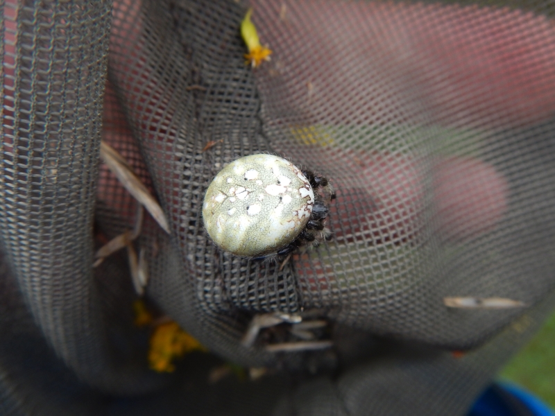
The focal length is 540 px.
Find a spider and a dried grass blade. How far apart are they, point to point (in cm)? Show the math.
Spider: at (266, 206), depth ≈ 6.9 cm
Dried grass blade: at (132, 183), depth ≈ 8.4 cm
Gap in the image plane ≈ 2.1 cm
Depth gap = 8.4 - 6.9 = 1.5 cm
Distance = sqrt(gap in the image plane^2 + depth gap^2) = sqrt(2.1^2 + 1.5^2) = 2.6 cm
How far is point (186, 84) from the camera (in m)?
0.088
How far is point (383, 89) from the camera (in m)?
0.098
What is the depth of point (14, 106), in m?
0.065
